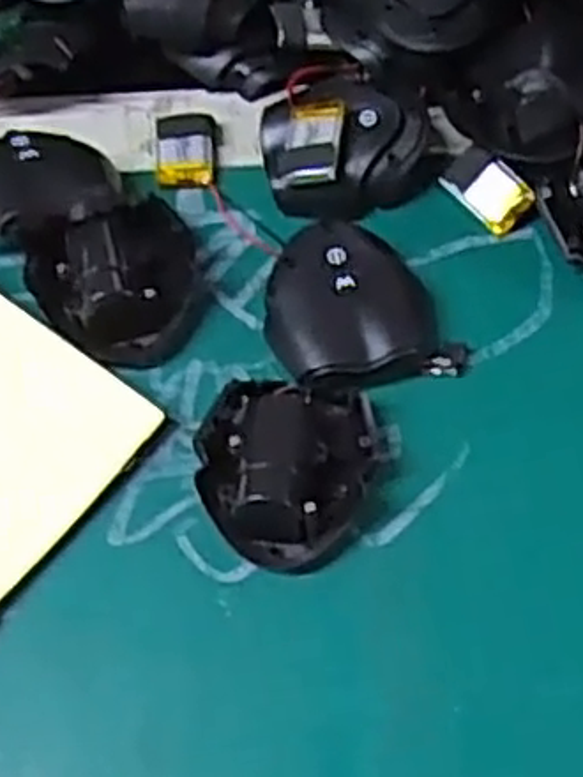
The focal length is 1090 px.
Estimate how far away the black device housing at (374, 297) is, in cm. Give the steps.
Edge pixels: (270, 348), (467, 348)
Physical size ≈ 6.5 cm
Size in the image = 467 - 270 = 197 px
Distance = focal length · physical size / size in the image = 1090 · 6.5 / 197 = 36.0 cm
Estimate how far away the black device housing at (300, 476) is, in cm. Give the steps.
Edge pixels: (284, 380), (284, 573)
Physical size ≈ 5.9 cm
Size in the image = 573 - 380 = 193 px
Distance = focal length · physical size / size in the image = 1090 · 5.9 / 193 = 33.3 cm
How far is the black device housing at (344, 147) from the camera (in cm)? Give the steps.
Edge pixels: (259, 141), (429, 141)
Physical size ≈ 6.1 cm
Size in the image = 429 - 259 = 170 px
Distance = focal length · physical size / size in the image = 1090 · 6.1 / 170 = 39.1 cm
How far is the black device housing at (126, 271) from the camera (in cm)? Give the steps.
Edge pixels: (23, 280), (203, 280)
Physical size ≈ 6.0 cm
Size in the image = 203 - 23 = 180 px
Distance = focal length · physical size / size in the image = 1090 · 6.0 / 180 = 36.3 cm
